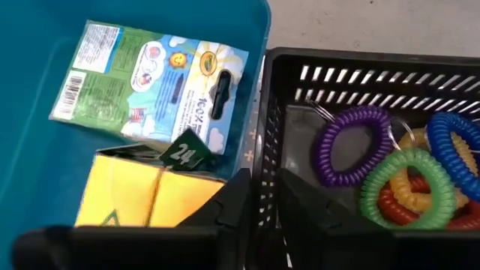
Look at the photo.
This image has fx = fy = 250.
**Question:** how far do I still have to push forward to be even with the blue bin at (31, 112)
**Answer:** 78 millimetres

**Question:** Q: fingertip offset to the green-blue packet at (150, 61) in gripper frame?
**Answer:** 67 millimetres left / 46 millimetres up / 63 millimetres forward

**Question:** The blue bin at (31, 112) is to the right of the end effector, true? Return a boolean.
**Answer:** false

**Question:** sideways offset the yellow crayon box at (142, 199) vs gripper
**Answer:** 48 millimetres left

